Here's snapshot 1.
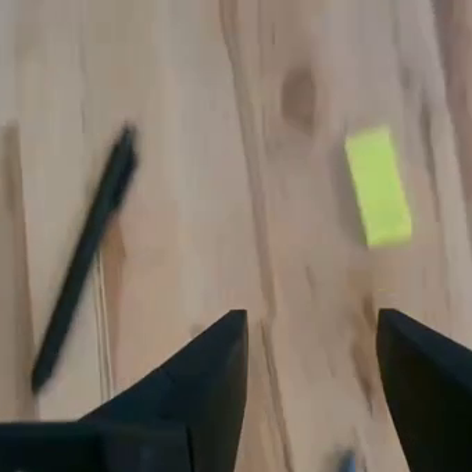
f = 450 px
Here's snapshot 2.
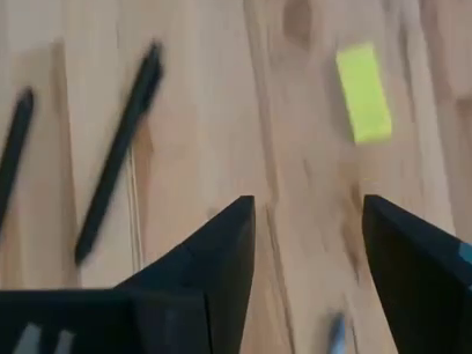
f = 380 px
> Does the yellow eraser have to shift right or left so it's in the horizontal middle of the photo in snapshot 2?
left
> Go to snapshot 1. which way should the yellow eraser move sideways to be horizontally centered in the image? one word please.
left
